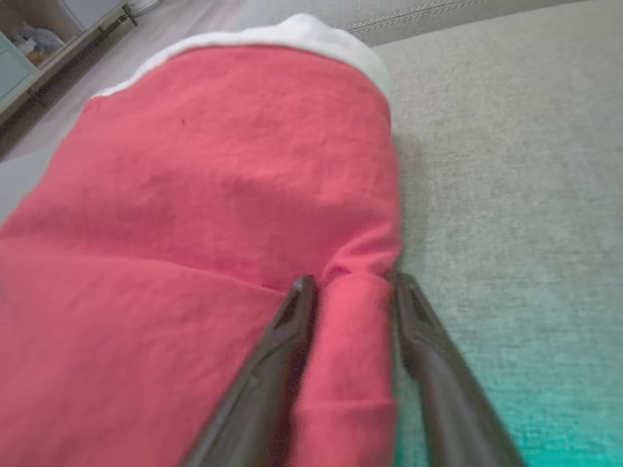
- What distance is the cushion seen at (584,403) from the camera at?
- 6.5 cm
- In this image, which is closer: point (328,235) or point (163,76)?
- point (328,235)
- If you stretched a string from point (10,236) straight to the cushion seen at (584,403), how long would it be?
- 18.0 cm
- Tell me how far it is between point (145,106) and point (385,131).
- 9.3 cm
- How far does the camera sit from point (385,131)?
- 12.0 cm
